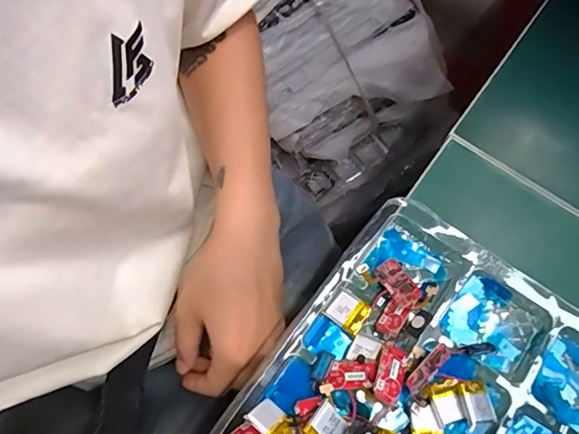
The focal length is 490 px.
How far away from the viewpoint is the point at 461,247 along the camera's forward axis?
0.273 metres

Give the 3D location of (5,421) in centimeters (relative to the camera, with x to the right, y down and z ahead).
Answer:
(-18.3, 13.2, 31.5)

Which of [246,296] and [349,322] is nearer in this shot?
[349,322]

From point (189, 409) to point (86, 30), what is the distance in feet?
1.089

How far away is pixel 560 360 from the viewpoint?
0.266 m

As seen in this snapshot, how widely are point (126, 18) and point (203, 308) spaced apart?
0.182 metres

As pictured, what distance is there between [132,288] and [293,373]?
12.9 centimetres

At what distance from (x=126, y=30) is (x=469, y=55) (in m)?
1.537

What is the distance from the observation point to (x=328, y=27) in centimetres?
72.9

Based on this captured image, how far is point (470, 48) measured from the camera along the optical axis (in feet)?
5.007

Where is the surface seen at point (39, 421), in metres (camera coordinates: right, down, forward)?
(-0.162, 0.133, 0.316)

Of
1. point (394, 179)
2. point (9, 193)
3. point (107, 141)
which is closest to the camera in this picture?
point (9, 193)

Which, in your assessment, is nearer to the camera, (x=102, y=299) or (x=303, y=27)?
(x=102, y=299)

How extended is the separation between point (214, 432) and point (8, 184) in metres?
0.153

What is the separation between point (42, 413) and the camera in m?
0.318

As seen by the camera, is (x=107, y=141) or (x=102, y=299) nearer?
(x=107, y=141)

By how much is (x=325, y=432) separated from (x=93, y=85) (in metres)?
0.187

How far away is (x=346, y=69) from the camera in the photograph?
775 millimetres

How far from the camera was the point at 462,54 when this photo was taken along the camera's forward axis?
157.2 centimetres

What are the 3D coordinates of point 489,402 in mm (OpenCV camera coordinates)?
(101, 94, 249)

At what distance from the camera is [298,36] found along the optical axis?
0.729m

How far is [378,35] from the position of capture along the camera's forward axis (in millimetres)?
792

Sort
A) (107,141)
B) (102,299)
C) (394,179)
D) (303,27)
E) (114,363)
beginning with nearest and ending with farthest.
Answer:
1. (107,141)
2. (102,299)
3. (114,363)
4. (303,27)
5. (394,179)
